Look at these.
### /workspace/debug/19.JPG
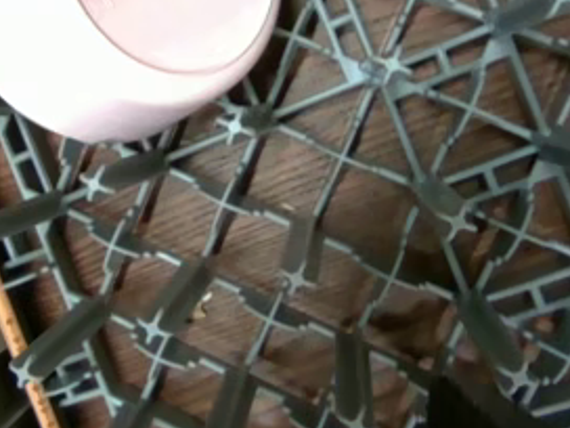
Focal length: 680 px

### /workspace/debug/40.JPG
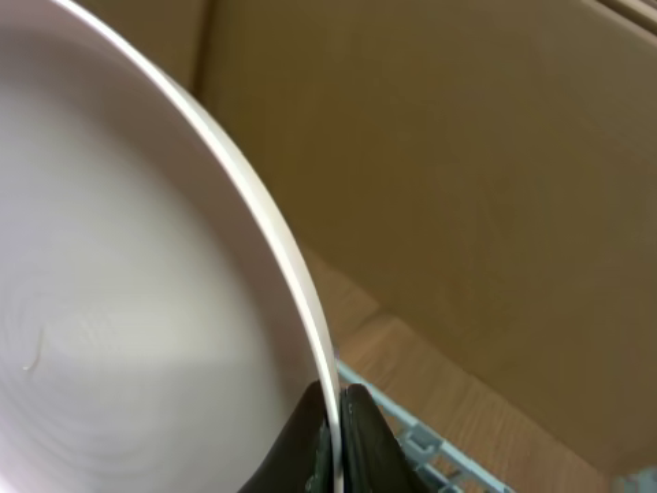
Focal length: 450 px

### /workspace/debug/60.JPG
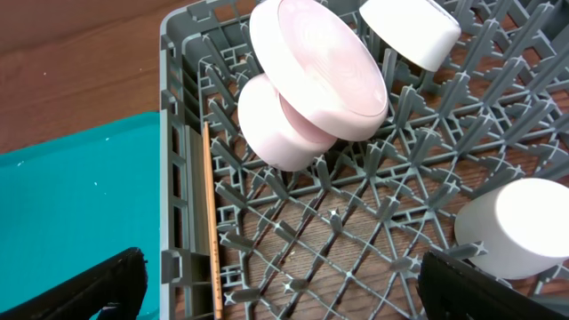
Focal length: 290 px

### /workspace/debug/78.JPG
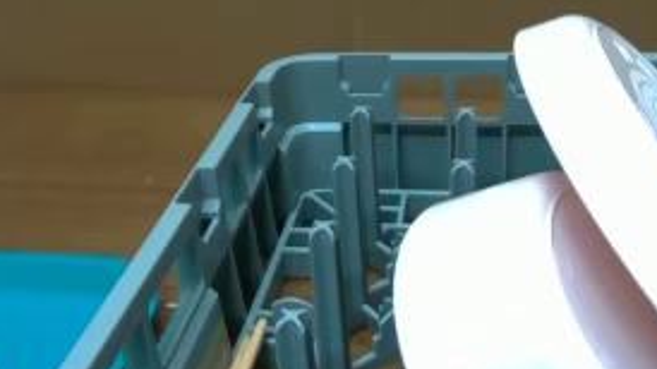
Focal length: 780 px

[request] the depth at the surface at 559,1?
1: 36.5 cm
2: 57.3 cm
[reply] 2
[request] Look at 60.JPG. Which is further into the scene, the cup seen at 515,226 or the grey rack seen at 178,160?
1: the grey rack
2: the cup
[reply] 1
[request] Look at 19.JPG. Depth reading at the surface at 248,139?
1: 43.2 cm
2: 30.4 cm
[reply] 2
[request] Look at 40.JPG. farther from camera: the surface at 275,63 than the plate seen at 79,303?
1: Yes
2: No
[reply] 1
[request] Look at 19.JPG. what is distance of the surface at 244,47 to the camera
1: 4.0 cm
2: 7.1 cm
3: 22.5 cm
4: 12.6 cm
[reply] 3
